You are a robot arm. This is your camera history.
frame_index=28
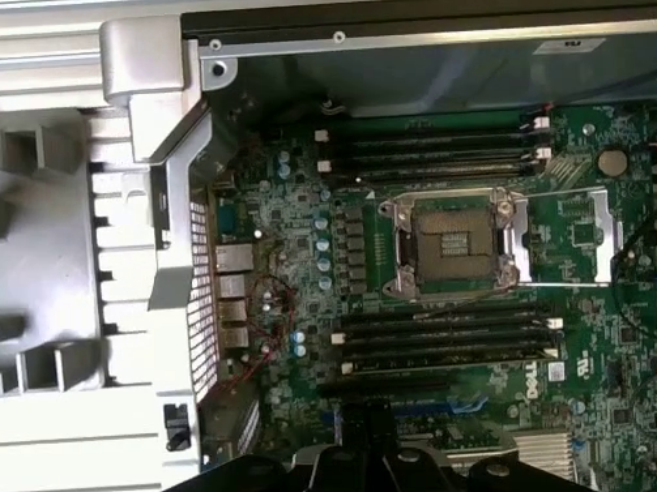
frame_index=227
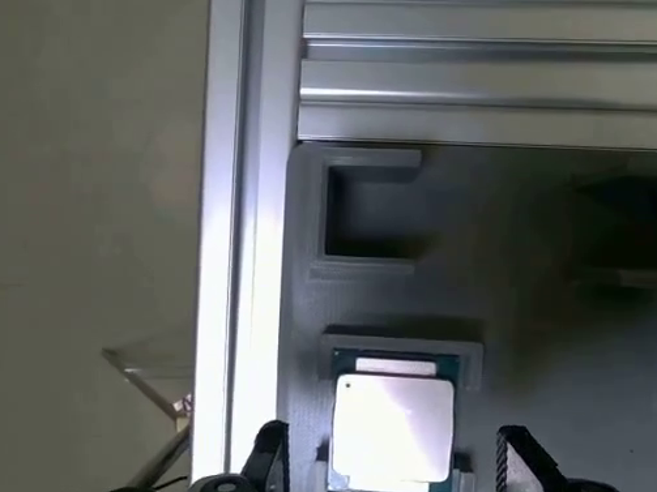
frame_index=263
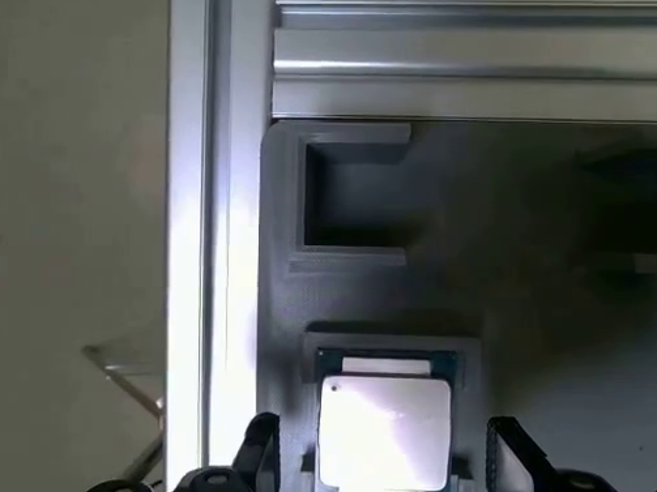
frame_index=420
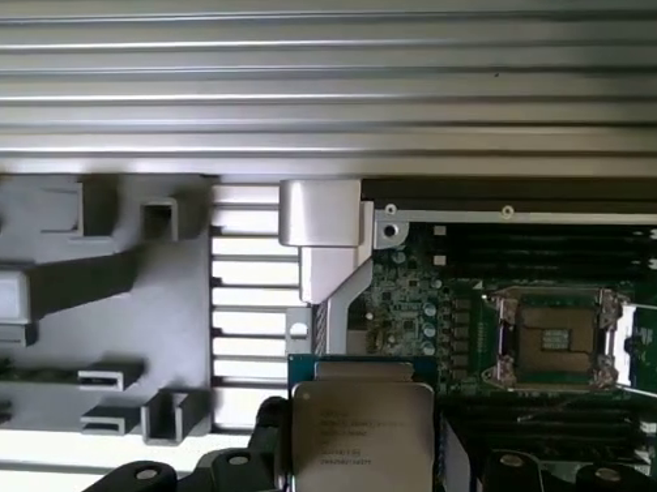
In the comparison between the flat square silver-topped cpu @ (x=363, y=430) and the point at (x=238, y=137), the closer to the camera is the flat square silver-topped cpu @ (x=363, y=430).
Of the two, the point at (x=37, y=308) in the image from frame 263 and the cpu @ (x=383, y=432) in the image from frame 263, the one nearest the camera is the cpu @ (x=383, y=432) in the image from frame 263.
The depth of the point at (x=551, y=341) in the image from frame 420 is 0.37 metres.
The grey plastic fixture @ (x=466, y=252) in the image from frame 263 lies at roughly 0.17 metres from the camera.
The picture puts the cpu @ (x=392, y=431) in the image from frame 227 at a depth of 0.17 metres.
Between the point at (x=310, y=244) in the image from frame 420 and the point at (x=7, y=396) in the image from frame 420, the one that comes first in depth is the point at (x=310, y=244) in the image from frame 420.
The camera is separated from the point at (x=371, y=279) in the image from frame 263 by 0.17 metres.
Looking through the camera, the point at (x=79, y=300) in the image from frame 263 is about 0.99 metres away.
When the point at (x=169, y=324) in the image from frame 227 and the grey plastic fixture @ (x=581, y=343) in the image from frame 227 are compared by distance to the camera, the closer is the grey plastic fixture @ (x=581, y=343) in the image from frame 227.
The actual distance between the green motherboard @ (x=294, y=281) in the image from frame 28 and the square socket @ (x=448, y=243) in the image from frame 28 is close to 0.11 metres.
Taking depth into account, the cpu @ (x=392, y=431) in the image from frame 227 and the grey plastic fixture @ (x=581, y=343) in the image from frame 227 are 0.08 metres apart.
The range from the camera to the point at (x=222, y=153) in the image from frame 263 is 0.18 metres.
